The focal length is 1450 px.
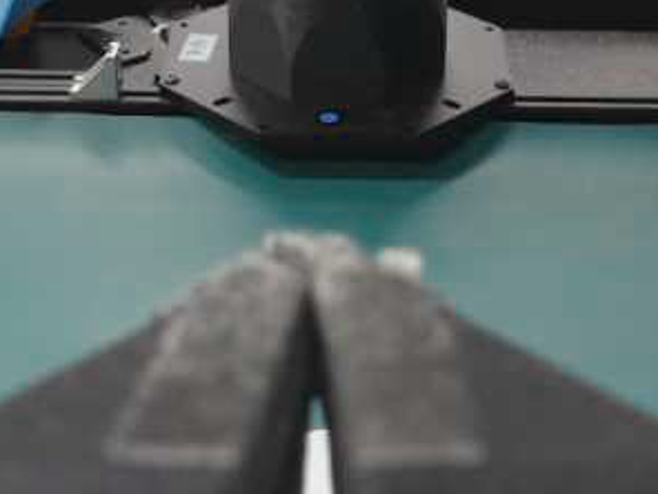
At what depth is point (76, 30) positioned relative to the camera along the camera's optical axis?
0.899 m

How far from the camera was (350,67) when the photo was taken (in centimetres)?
74.0

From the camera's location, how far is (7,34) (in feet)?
2.881

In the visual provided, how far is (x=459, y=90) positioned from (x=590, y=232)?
4.64 inches

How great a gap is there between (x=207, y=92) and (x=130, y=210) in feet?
0.275

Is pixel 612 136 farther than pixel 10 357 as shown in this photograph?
Yes

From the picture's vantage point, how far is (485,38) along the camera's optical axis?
0.847 metres

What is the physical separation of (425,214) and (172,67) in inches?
7.07

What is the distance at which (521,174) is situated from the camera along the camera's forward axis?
2.521 feet

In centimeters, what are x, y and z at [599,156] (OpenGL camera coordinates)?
(14.8, 4.9, -78.7)

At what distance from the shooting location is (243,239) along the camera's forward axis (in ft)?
2.378

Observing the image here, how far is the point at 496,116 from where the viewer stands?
0.819m

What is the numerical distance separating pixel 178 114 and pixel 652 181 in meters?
0.268

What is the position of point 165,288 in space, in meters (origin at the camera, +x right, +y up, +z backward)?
(-0.078, -0.020, -0.689)

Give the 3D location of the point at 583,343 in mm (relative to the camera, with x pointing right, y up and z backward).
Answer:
(115, -44, -649)

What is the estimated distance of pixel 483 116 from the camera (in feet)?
2.601

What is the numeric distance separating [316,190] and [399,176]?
0.045 metres

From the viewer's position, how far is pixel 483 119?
798 millimetres

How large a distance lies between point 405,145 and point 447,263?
0.270ft
